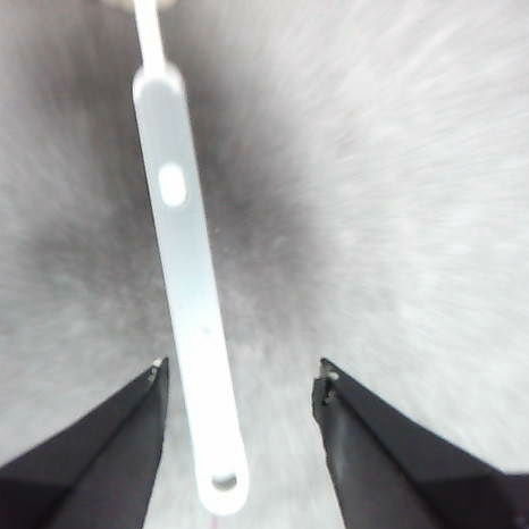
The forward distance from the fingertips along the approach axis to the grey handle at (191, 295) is 6.3 cm.
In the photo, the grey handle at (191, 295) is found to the left of the gripper.
